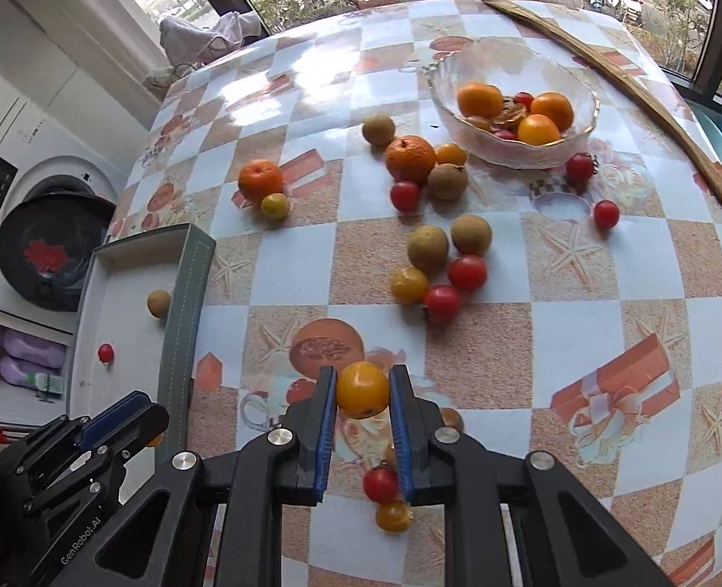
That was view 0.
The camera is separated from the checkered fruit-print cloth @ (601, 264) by sixteen centimetres.
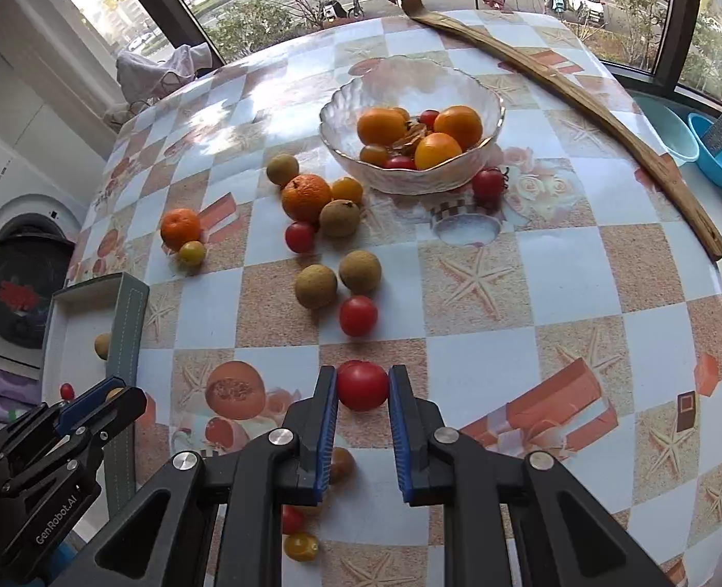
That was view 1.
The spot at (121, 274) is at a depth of twenty-three centimetres.
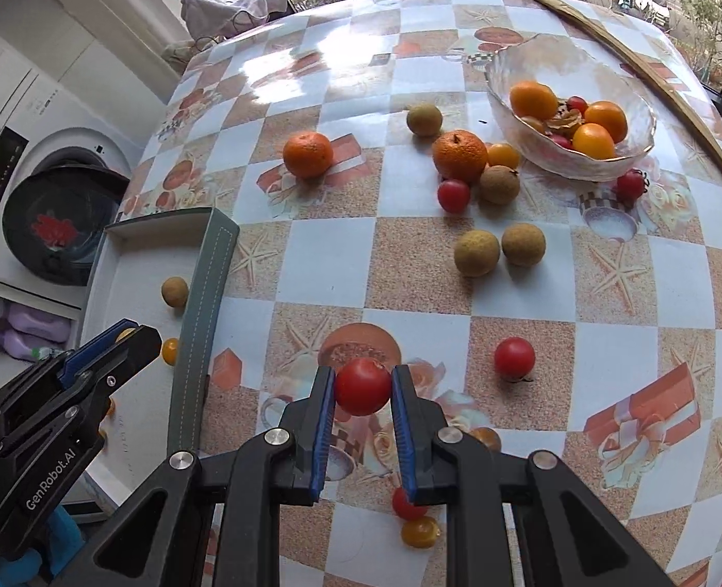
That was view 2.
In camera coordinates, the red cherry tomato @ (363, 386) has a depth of eleven centimetres.
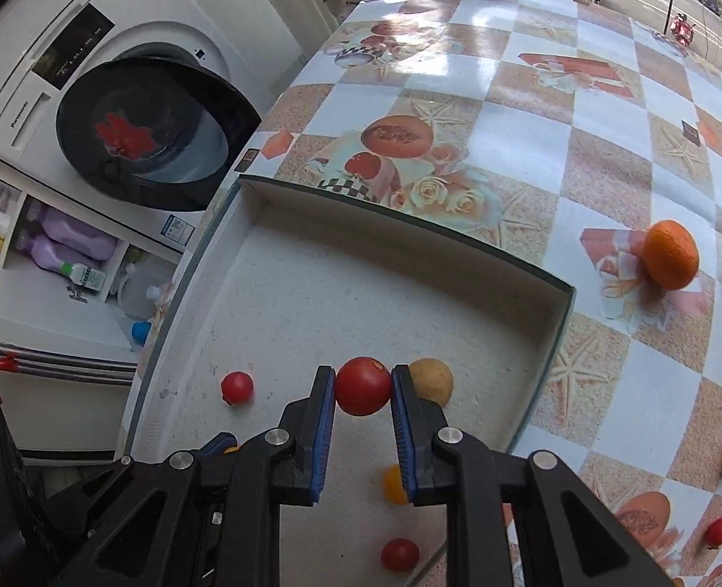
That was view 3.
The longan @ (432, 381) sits thirteen centimetres from the camera.
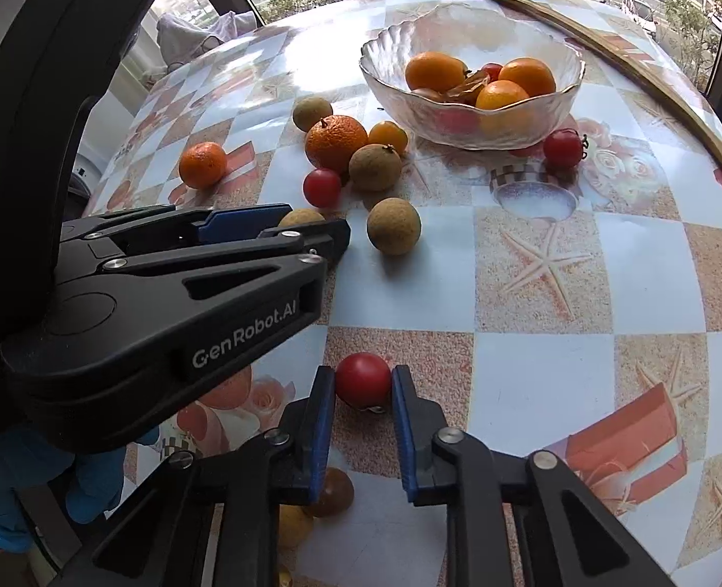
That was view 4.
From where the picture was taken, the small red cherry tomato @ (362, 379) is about eleven centimetres away.
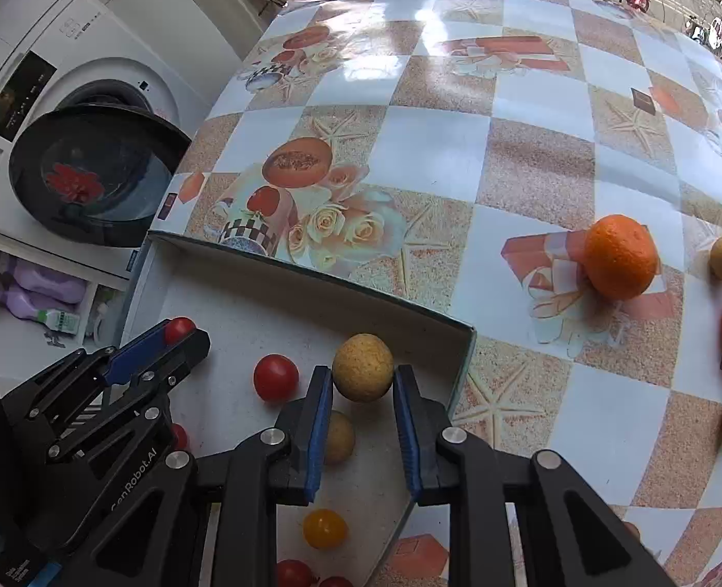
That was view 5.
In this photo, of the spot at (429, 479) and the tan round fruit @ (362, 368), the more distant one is the tan round fruit @ (362, 368).
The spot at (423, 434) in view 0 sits eight centimetres from the camera.
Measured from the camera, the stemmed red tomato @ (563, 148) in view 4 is thirteen centimetres away.
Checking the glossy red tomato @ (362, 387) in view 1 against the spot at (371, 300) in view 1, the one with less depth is the glossy red tomato @ (362, 387) in view 1.
